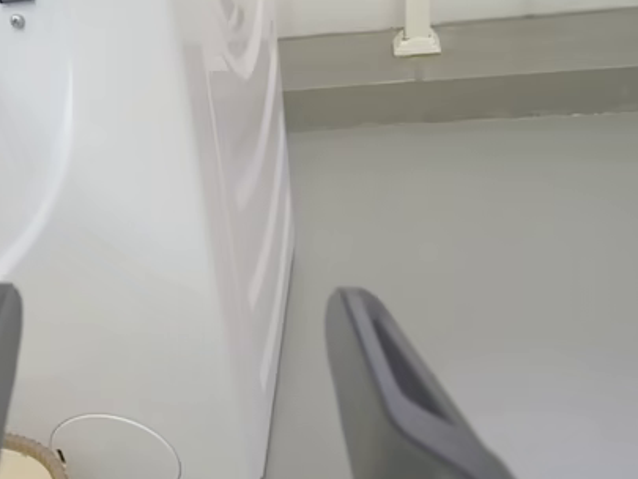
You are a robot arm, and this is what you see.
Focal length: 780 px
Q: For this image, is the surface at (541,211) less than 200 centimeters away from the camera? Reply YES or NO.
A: YES.
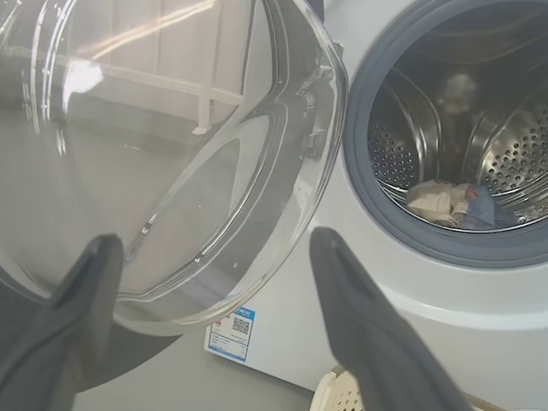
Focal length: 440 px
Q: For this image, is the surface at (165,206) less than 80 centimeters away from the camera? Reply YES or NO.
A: YES.
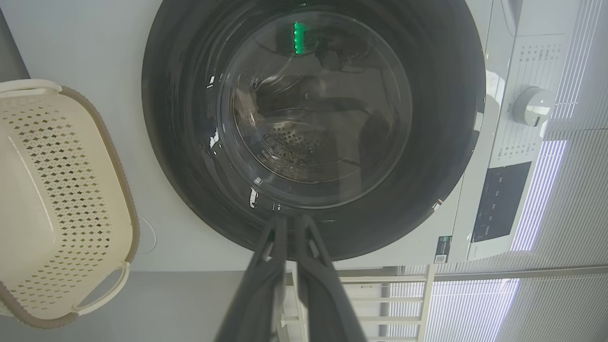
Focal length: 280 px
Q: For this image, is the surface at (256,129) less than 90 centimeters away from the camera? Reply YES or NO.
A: YES.
